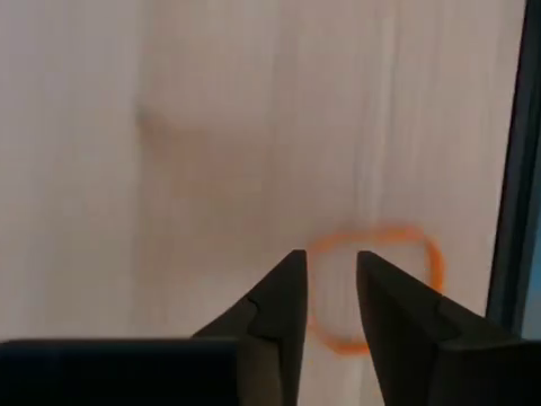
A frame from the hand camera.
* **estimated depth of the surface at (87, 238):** 5in
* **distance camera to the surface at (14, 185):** 5in
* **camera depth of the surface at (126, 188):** 5in
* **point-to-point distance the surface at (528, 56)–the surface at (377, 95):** 3in
